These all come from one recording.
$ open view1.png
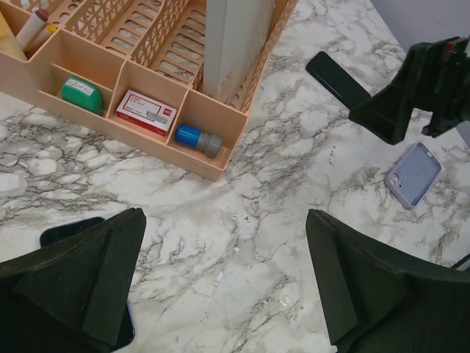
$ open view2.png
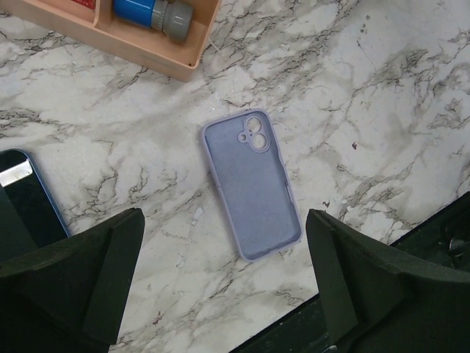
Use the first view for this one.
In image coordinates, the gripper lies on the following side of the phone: right.
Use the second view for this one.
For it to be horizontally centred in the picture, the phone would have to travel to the right.
